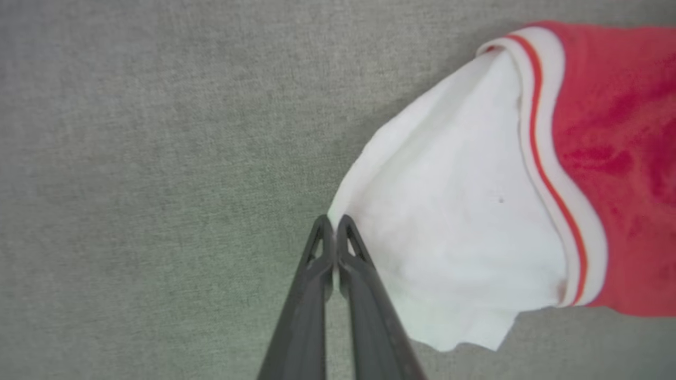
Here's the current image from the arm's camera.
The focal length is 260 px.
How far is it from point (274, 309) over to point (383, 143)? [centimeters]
My estimate is 9.3 cm.
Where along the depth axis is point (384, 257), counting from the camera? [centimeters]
Around 11.0 cm.
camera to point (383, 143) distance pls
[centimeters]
Estimated at 11.0 cm.
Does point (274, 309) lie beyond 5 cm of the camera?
yes
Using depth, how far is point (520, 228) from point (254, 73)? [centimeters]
I get 13.9 cm.
